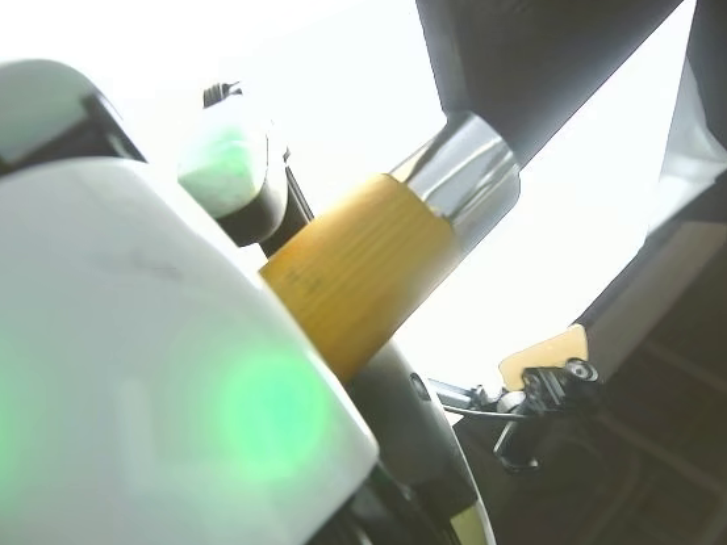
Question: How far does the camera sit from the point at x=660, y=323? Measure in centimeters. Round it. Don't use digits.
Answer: Two hundred three centimetres.

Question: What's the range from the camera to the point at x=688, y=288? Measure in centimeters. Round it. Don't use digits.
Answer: Two hundred three centimetres.

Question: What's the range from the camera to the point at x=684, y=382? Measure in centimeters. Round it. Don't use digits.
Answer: One hundred ninety-one centimetres.

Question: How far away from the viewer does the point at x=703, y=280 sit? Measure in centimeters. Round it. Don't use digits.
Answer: Two hundred three centimetres.

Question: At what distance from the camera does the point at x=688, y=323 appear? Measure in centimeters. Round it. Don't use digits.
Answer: One hundred ninety-nine centimetres.

